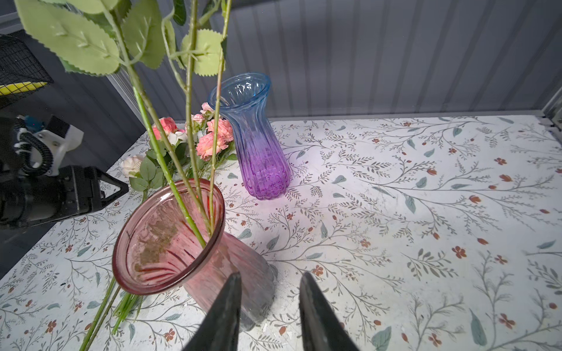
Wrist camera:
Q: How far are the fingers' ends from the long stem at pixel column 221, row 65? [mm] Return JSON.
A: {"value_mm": 145}
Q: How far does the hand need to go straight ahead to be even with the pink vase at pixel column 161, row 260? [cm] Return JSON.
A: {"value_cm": 7.2}
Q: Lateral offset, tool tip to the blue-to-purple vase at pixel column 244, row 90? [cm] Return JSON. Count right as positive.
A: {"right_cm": -3.9}
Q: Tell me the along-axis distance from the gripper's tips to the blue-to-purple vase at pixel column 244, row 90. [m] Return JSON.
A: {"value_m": 0.294}
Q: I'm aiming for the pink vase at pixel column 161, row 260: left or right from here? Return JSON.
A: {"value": "left"}
